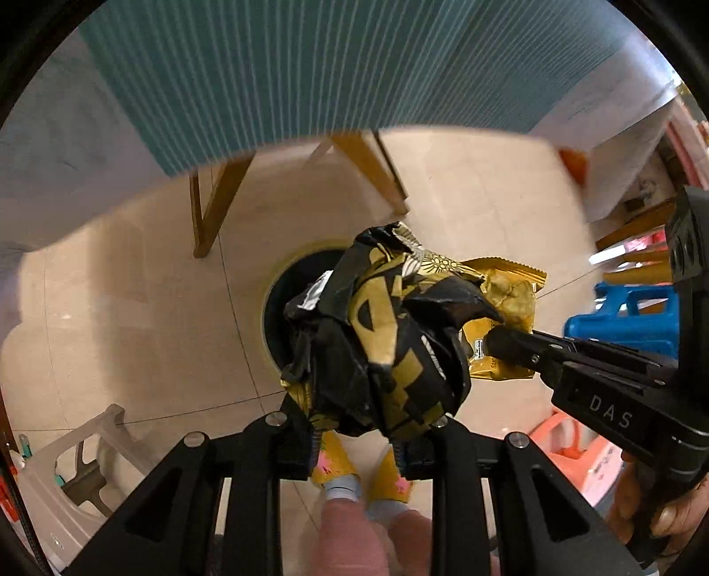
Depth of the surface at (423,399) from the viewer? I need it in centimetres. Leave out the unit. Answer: 5.9
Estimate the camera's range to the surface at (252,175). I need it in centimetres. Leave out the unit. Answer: 63.3
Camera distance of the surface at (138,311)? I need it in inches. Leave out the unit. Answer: 21.4
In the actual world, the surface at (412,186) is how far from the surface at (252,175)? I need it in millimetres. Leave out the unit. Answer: 432
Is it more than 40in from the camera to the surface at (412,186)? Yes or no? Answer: no
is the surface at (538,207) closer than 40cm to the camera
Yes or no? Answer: no
